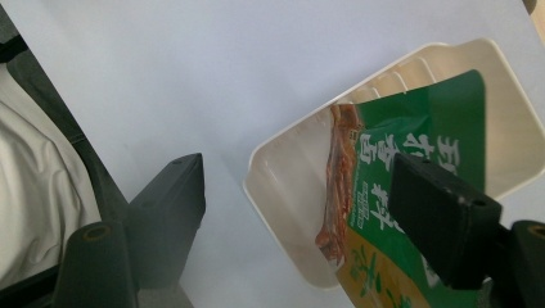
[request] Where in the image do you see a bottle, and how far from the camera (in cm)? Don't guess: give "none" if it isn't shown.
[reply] none
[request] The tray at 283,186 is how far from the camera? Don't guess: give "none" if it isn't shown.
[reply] 32.6 cm
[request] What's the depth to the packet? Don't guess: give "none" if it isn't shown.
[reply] 13.2 cm
